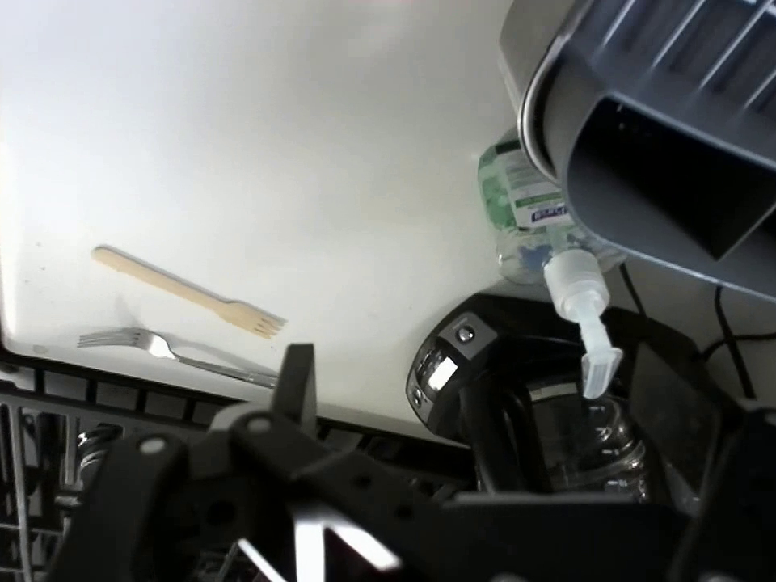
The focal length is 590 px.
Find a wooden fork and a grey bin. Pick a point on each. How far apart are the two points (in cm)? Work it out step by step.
Wooden fork: at (241, 314), depth: about 50.2 cm
Grey bin: at (697, 107), depth: about 23.1 cm
Gap across the image: about 25.0 cm
Depth gap = 50.2 - 23.1 = 27.1 cm
Total distance = sqrt(gap across the image^2 + depth gap^2) = sqrt(25.0^2 + 27.1^2) = 36.9 cm
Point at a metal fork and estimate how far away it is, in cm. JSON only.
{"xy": [140, 338], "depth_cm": 52.0}
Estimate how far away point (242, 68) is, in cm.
35.4
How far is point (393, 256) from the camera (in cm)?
46.0
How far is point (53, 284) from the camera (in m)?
0.478
